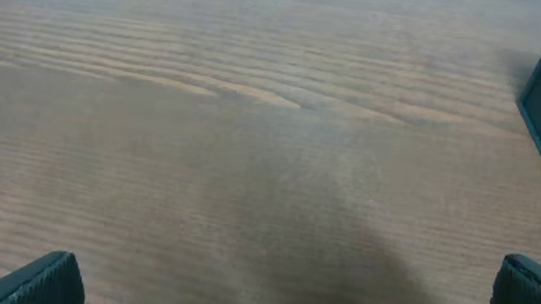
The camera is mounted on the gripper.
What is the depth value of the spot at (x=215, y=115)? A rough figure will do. approx. 318mm
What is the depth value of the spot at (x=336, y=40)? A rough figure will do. approx. 377mm
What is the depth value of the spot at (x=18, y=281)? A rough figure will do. approx. 80mm
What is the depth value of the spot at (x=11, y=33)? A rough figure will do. approx. 380mm
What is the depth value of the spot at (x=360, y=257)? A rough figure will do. approx. 250mm
